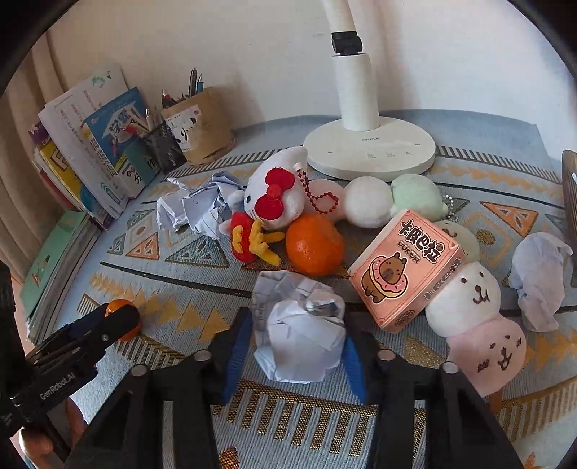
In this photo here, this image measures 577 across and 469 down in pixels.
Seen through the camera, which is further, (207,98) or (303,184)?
(207,98)

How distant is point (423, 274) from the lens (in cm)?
8.9

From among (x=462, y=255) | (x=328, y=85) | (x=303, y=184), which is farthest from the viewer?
(x=328, y=85)

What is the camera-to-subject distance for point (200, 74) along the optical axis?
230 mm

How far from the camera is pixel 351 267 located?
131 millimetres

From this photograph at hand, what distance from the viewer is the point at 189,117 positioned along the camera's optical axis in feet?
0.855

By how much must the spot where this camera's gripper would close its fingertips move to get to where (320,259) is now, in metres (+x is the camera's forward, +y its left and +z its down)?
(-0.005, -0.015, -0.034)

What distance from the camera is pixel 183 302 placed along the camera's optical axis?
0.168m

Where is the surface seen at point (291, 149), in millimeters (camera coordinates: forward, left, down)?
(132, 0, -69)

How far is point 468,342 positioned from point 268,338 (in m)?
0.100

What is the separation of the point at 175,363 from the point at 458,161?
0.339 metres

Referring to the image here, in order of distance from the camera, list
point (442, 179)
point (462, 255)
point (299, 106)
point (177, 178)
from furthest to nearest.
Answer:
point (177, 178) → point (299, 106) → point (442, 179) → point (462, 255)

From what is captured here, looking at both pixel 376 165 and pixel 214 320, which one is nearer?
pixel 214 320

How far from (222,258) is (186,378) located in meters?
0.131

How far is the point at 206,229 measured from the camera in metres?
0.182

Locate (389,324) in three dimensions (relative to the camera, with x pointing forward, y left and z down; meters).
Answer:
(0.097, -0.048, 0.033)

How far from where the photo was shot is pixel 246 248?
15.4 cm

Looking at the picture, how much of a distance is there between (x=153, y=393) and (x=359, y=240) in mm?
155

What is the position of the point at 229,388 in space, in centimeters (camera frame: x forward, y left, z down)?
(7.0, 2.3, 4.9)

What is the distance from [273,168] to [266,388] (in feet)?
0.427

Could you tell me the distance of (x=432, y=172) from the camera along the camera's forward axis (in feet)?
0.601

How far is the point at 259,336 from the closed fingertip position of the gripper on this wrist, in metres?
0.026

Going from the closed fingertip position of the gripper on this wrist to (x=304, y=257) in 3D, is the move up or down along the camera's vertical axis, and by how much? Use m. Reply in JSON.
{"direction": "up", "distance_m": 0.036}

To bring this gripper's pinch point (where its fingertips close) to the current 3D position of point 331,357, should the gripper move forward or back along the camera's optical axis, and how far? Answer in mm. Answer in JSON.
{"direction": "back", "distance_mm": 34}

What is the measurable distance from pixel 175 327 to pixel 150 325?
3.3 centimetres

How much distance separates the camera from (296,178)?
12.6cm

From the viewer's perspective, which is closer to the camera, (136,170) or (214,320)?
(214,320)
